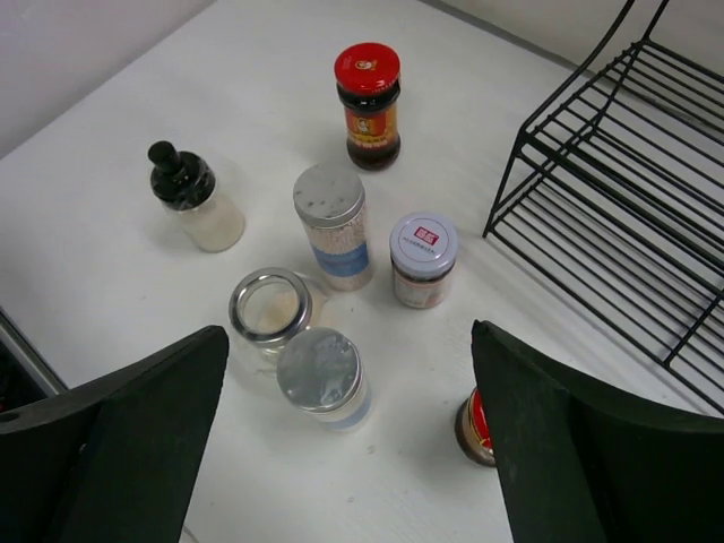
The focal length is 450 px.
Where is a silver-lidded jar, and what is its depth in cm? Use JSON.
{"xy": [320, 376], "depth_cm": 29.9}
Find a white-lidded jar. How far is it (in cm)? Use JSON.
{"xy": [423, 240], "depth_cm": 39.5}
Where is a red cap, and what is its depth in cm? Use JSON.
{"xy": [368, 67], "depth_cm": 43.4}
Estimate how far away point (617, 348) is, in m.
0.434
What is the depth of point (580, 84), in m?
0.580
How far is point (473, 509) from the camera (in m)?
0.386
